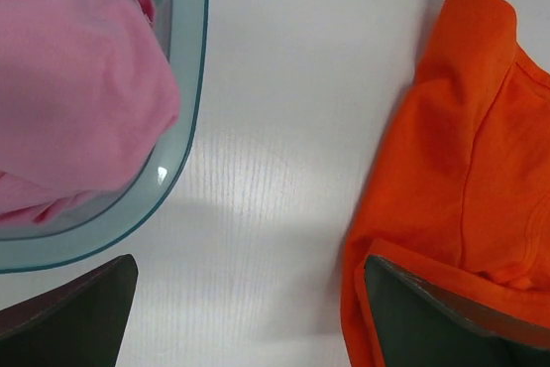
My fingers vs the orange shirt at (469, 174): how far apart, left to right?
17.2 cm right
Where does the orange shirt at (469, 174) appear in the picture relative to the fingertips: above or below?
above
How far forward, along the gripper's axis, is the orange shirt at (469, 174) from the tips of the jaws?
13.9 cm
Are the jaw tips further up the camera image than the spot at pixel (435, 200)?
no
